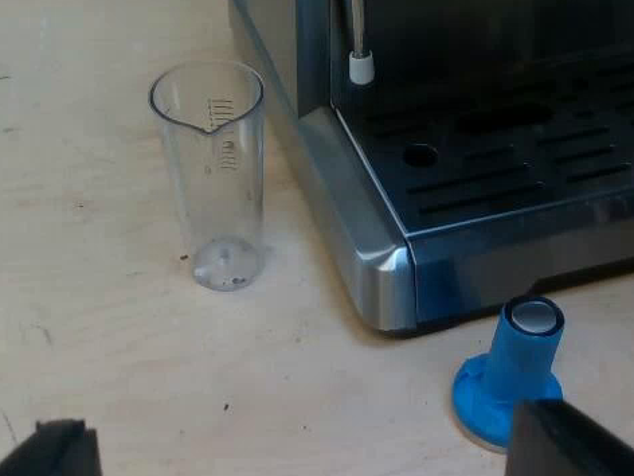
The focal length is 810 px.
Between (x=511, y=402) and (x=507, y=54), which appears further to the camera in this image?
(x=507, y=54)

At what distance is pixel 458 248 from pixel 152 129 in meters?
0.248

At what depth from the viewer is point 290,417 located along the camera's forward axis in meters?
0.385

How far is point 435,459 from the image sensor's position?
14.52 inches

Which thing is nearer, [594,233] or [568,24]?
[594,233]

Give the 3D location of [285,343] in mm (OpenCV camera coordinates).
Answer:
(-16, 54, 416)

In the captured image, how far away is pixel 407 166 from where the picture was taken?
42.7 cm

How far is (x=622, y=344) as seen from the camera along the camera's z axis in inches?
16.41

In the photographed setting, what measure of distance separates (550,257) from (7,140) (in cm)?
35.3

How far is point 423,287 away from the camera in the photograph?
39.1 centimetres

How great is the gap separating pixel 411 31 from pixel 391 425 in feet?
0.696

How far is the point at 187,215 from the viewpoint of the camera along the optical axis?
404 mm

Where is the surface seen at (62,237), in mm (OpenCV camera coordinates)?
(-149, 0, 472)

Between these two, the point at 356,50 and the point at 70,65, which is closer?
the point at 356,50

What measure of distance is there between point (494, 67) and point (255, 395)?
0.239 metres

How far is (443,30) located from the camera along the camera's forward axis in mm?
458

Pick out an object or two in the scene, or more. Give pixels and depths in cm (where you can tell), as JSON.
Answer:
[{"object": "clear measuring glass", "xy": [212, 171]}, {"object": "slotted drip tray", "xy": [546, 143], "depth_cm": 44.1}, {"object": "blue tamper", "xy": [511, 375], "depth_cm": 35.1}]

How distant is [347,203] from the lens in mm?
412
